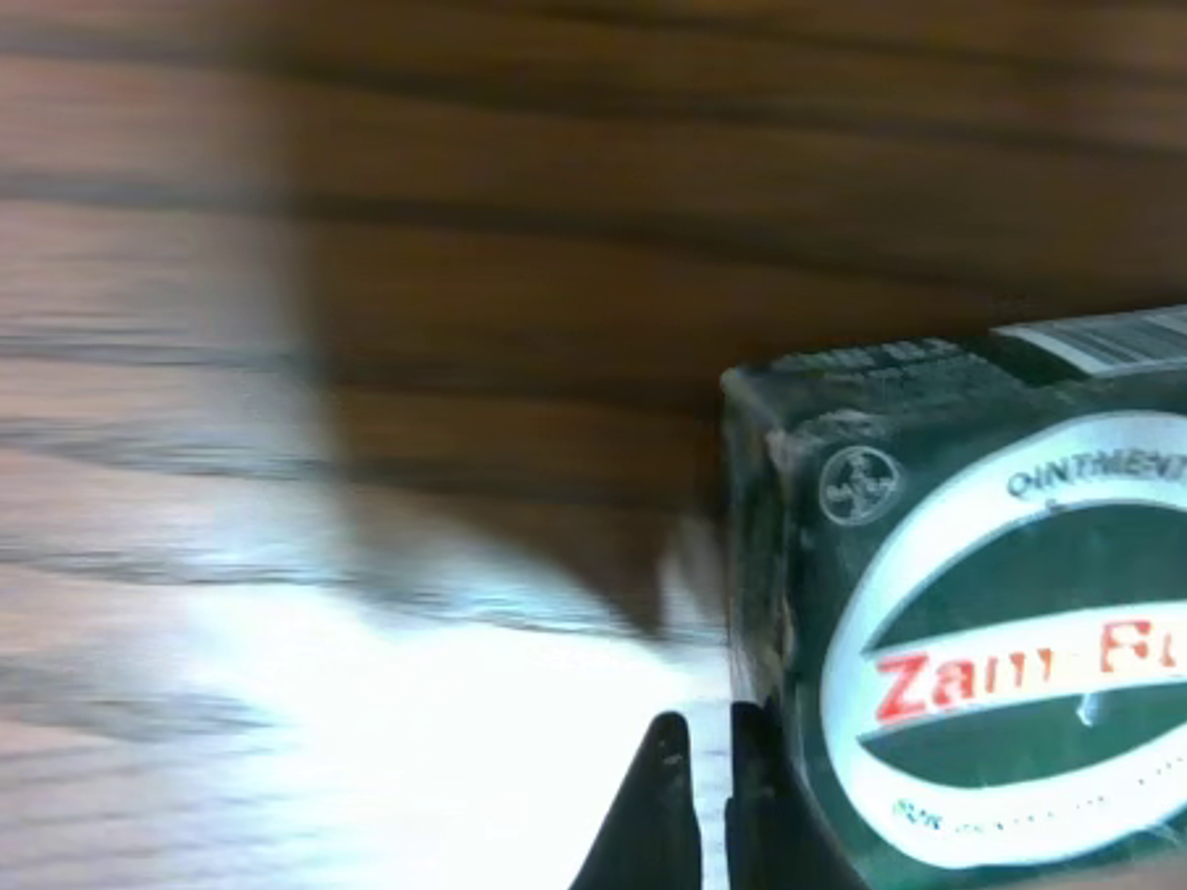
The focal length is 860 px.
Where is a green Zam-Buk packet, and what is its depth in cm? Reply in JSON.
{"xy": [1046, 500], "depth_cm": 7.8}
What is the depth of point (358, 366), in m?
0.09
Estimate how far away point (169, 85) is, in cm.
7.6
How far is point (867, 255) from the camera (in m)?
0.09
